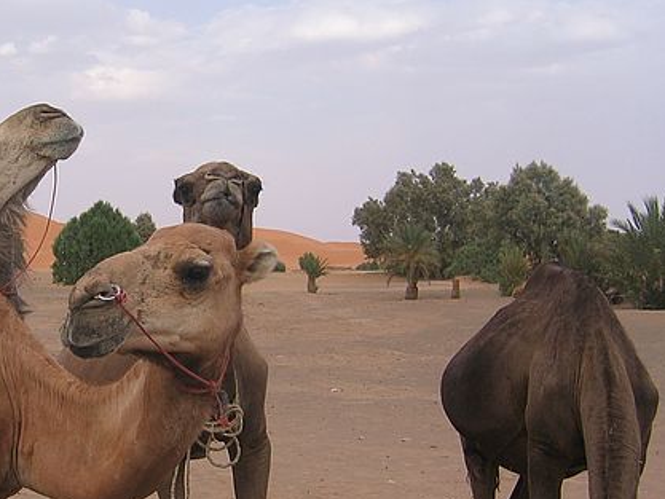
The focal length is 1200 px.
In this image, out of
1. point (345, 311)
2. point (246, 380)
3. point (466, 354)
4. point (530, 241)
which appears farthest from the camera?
point (530, 241)

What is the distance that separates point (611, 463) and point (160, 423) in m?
2.34

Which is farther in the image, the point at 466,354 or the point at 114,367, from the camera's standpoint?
the point at 466,354

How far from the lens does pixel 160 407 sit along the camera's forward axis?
13.3 feet

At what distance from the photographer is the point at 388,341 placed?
27803mm

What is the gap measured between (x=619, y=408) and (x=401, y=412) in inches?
468

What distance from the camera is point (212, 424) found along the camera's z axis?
428cm

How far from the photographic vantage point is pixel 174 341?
13.1ft

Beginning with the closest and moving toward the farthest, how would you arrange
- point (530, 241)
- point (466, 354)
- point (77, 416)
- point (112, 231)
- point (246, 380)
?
point (77, 416) → point (246, 380) → point (466, 354) → point (112, 231) → point (530, 241)

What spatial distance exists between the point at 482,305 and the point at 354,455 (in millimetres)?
21059

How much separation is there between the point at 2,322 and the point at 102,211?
125 feet

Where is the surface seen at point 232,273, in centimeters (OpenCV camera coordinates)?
(-36, 8, 422)

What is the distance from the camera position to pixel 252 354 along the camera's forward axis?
6174 millimetres

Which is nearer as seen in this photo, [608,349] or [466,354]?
[608,349]

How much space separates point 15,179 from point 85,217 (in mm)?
36219

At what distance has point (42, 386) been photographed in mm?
4340

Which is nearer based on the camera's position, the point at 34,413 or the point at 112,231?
the point at 34,413

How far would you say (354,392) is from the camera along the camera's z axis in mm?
19687

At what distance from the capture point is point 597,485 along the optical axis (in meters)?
5.32

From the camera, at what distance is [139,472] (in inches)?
160

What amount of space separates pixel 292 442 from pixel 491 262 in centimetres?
3125

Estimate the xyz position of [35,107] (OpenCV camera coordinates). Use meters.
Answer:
(-1.49, -0.71, 5.90)

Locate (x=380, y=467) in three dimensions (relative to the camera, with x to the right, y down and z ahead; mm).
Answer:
(522, 2418, 13323)
